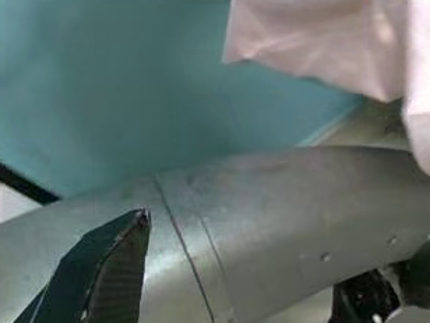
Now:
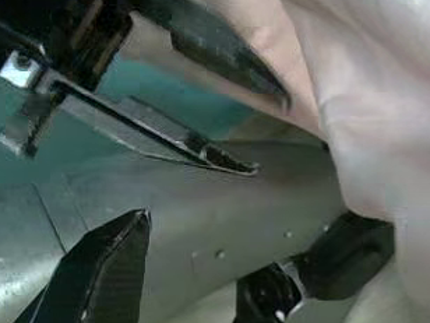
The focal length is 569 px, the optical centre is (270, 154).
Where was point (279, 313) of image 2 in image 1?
[376, 318]
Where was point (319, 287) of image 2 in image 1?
[418, 295]
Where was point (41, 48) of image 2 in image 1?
moved
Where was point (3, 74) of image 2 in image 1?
moved
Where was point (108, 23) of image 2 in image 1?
moved
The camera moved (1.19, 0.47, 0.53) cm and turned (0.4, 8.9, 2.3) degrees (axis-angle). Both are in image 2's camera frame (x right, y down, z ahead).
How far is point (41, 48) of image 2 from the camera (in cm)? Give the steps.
In image 1: it moved, so can't triangulate
Depth by eye: about 16.5 cm
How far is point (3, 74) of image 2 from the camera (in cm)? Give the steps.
In image 1: it moved, so can't triangulate
Depth by eye: about 17.1 cm
